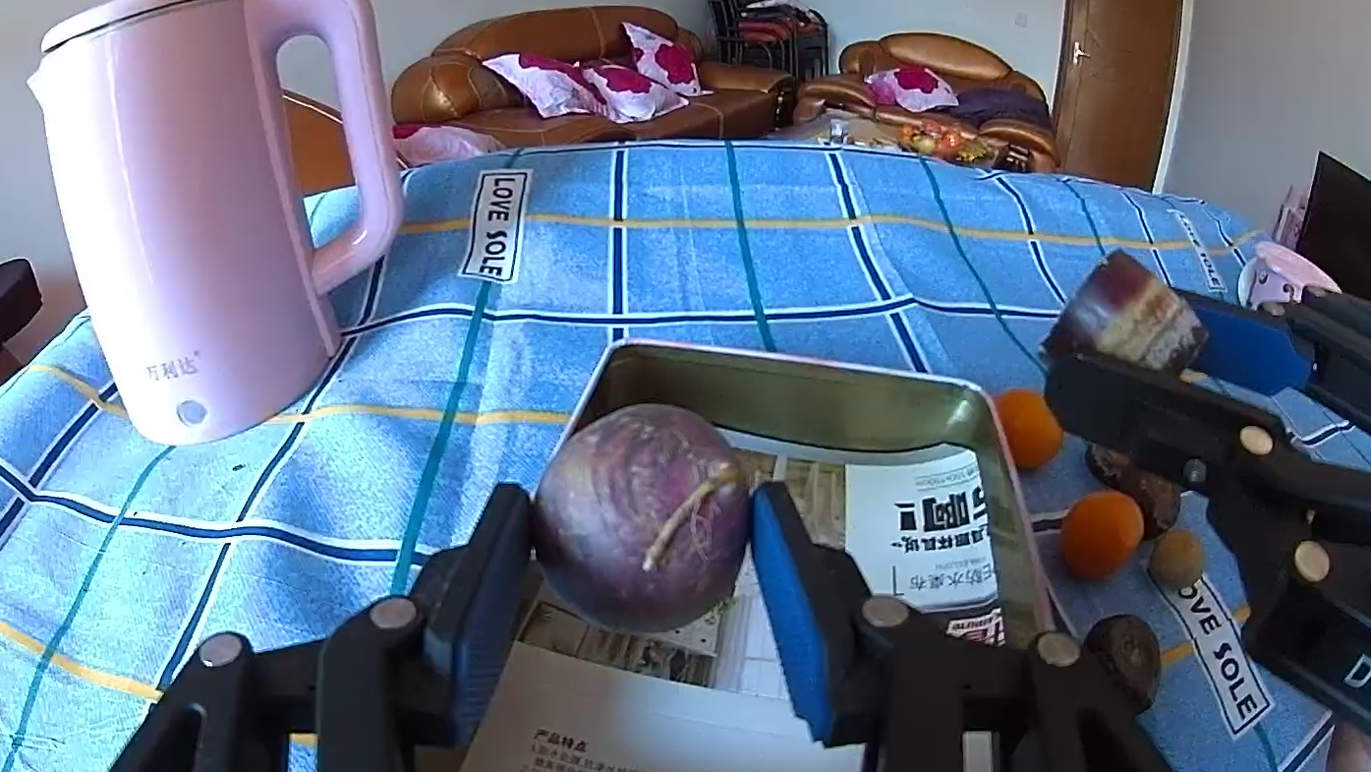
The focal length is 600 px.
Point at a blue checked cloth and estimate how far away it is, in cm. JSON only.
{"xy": [736, 264], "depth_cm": 35.6}
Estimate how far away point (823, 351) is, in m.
0.306
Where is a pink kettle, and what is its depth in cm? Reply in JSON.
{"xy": [205, 205], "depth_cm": 21.4}
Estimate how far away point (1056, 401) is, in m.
0.104
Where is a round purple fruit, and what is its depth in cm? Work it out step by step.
Location: (643, 516)
Edges: (533, 519), (749, 519)
Size in the image = 749 - 533 = 216 px
Actual size ~ 4.0 cm
Depth = focal length * actual size / size in the image = 600 * 4.0 / 216 = 11.1 cm
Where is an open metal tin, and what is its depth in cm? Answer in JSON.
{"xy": [795, 386], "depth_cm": 22.7}
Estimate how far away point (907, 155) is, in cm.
42.1
